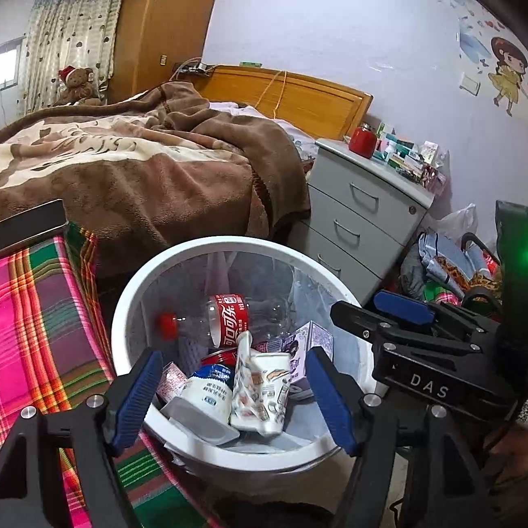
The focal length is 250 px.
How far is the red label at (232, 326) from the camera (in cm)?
26.5
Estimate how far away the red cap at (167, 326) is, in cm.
25.9
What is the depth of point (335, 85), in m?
0.780
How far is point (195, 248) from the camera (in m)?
0.261
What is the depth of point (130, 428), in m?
0.071
